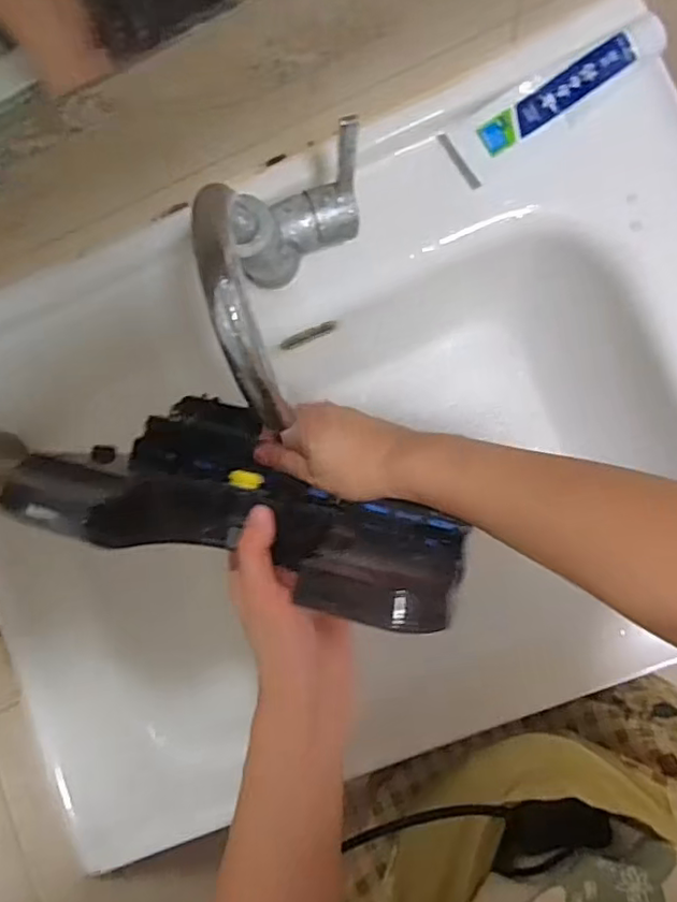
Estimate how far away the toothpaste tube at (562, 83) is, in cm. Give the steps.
Edge pixels: (481, 146), (661, 25)
Physical size: about 16.8 cm
Size in pixels = sqrt((661 - 481)^2 + (146 - 25)^2) = 217 px
Focal length: about 650 px
Depth = focal length * physical size / size in pixels = 650 * 16.8 / 217 = 50.3 cm
